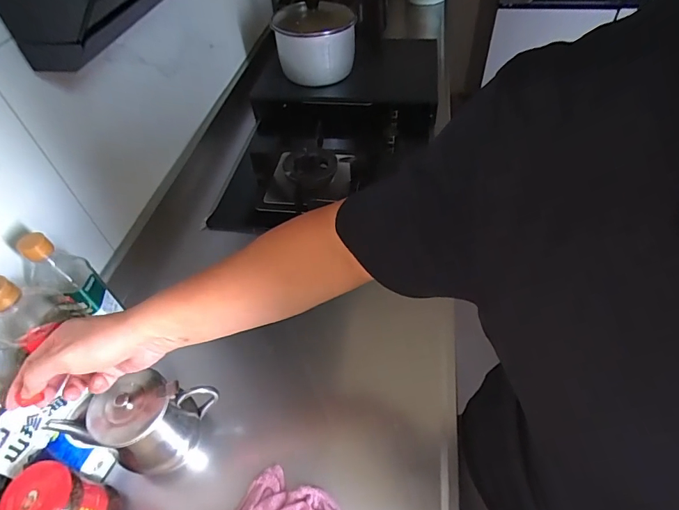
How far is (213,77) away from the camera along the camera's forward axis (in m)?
1.044

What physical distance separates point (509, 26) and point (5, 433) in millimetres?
1765

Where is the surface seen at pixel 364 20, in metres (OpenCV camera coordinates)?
(0.070, -0.655, 1.131)

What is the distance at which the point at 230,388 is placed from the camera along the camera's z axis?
67.4cm

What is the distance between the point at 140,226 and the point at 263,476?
1.607 feet

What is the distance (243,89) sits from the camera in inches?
42.03

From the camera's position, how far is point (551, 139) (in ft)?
0.833

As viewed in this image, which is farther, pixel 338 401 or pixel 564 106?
pixel 338 401

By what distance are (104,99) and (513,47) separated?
4.844 ft

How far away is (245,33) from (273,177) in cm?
49.0

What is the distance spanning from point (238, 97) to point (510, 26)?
3.564 ft

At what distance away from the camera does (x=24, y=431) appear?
0.456 m

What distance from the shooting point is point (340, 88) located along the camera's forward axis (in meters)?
1.066

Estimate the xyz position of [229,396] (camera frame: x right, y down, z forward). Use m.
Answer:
(-0.183, 0.235, 0.677)

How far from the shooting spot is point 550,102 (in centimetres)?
24.2

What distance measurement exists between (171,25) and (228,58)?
285mm

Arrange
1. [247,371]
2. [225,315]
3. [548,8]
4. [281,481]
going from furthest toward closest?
1. [548,8]
2. [247,371]
3. [281,481]
4. [225,315]

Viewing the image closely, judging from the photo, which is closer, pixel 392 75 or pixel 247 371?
pixel 247 371

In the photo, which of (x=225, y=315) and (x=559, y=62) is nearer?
(x=559, y=62)

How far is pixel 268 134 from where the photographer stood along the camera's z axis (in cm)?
109.6

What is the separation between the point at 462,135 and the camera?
0.875ft

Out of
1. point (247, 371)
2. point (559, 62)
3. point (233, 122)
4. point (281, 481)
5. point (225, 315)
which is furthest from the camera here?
point (233, 122)

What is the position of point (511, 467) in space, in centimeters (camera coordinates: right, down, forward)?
(19.7, 24.3, 46.7)
